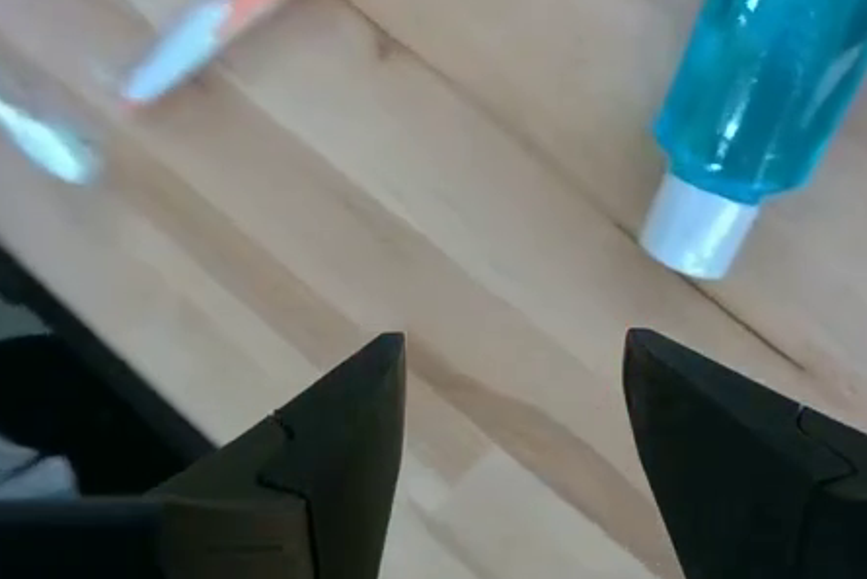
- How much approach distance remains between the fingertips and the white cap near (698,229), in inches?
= 1.7
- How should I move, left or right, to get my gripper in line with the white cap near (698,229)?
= right
